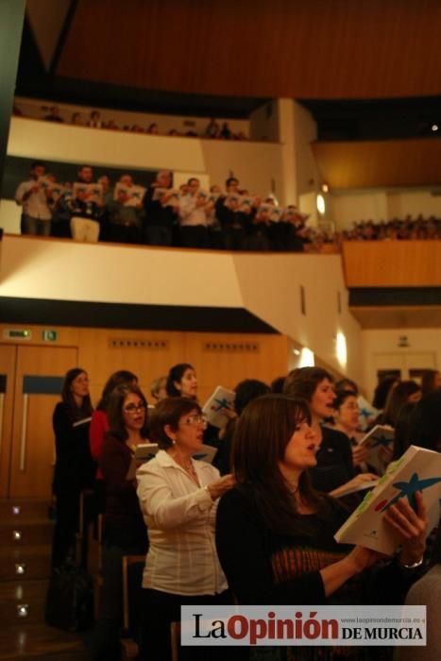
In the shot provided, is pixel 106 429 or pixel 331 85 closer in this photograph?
pixel 106 429

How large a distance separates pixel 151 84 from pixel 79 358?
734 centimetres

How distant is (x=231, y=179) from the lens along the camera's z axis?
30.6ft

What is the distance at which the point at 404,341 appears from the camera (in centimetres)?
1502

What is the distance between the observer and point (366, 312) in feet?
42.7

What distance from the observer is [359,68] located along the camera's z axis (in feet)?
47.1

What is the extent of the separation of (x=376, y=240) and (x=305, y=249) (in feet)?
9.90

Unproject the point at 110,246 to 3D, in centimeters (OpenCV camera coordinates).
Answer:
(-130, -99, 835)

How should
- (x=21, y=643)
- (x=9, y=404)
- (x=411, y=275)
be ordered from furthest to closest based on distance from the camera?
1. (x=411, y=275)
2. (x=9, y=404)
3. (x=21, y=643)

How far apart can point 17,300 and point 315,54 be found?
8.84m

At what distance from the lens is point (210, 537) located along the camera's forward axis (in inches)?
107

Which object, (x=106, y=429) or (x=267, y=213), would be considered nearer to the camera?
(x=106, y=429)

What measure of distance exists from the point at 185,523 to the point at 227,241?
664cm

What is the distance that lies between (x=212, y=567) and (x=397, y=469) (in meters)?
1.23

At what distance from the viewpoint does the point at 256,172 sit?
14195mm

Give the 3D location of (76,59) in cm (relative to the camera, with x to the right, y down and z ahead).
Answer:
(-273, -513, 1335)

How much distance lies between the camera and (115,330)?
9203 millimetres

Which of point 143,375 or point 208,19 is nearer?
point 143,375

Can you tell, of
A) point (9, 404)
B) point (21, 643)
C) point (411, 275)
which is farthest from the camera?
point (411, 275)

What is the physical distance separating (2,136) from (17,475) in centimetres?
683

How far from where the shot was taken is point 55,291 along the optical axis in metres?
7.99

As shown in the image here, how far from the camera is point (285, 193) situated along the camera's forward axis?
1434 cm

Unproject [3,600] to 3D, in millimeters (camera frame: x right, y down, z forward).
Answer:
(-1348, 1673, 4383)
